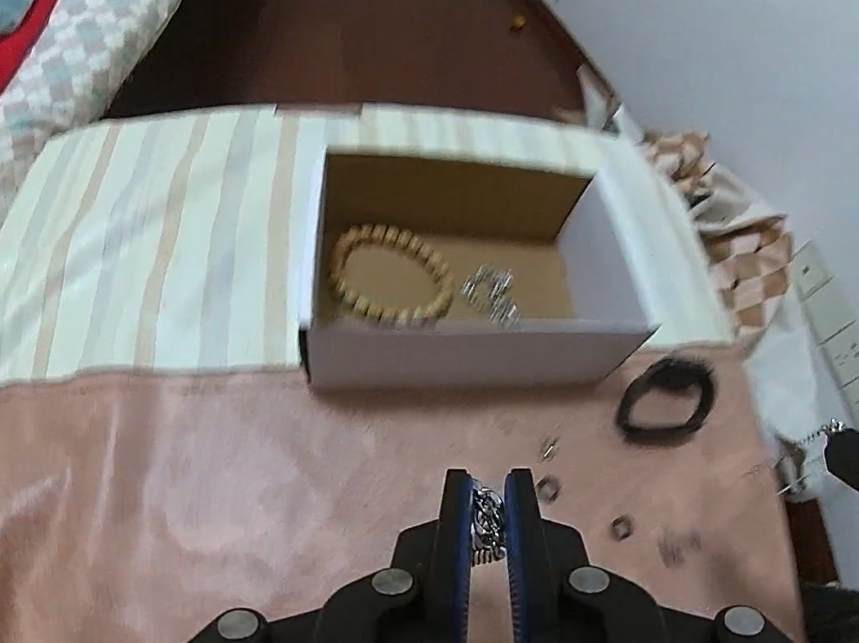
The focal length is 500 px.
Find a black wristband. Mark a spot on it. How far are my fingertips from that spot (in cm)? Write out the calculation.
Where the fingertips would meet: pixel (483, 482), depth ≈ 13.1 cm
Black wristband: pixel (673, 374), depth ≈ 31.0 cm
Forward = object depth - fingertip depth = 31.0 - 13.1 = 17.9 cm
Right of the fingertips ≈ 12.3 cm
Down from the fingertips ≈ -2.0 cm
Straight-line distance = sqrt(forward^2 + right^2 + down^2) = sqrt(17.9^2 + 12.3^2 + (-2.0)^2) = 21.8 cm
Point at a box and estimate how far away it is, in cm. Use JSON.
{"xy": [546, 226], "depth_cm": 34.1}
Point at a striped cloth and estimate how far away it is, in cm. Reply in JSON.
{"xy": [147, 245], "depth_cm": 26.4}
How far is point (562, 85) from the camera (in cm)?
133.9
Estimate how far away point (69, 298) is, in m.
0.231
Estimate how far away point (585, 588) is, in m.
0.076
